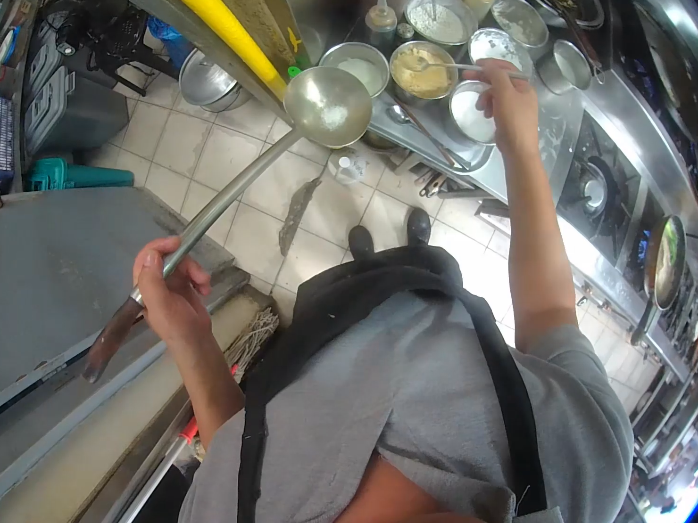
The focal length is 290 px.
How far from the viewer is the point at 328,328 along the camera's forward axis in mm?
302

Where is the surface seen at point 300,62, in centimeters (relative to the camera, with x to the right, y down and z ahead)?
(-7.4, -32.8, 39.2)

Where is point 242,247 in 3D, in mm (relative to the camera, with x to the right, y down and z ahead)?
(-512, -68, 1335)

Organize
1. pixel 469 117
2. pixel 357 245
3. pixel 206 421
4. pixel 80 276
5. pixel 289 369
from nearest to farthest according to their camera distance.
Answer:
pixel 289 369, pixel 206 421, pixel 469 117, pixel 80 276, pixel 357 245

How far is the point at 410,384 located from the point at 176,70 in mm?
1488

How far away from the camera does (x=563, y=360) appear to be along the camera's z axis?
0.644 feet

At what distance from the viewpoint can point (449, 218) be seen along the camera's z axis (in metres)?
1.256

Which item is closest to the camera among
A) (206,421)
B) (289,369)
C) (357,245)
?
(289,369)

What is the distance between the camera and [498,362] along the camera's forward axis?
190 mm

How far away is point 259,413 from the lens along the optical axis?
8.87 inches

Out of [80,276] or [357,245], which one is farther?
[357,245]

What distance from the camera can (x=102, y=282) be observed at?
0.589 meters

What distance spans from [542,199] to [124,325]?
0.472 m

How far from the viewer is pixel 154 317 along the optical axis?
230 mm

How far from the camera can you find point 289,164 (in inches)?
49.01

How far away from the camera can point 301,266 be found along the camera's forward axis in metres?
1.334

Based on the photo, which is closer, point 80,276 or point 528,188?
point 528,188

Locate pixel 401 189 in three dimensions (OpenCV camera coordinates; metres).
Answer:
(0.233, -0.312, 1.227)

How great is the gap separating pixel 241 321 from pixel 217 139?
86.1 cm

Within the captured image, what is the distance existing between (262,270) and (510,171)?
1.213 metres

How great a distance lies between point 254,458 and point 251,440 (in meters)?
0.021

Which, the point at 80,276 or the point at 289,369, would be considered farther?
the point at 80,276

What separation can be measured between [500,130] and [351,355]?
1.001ft
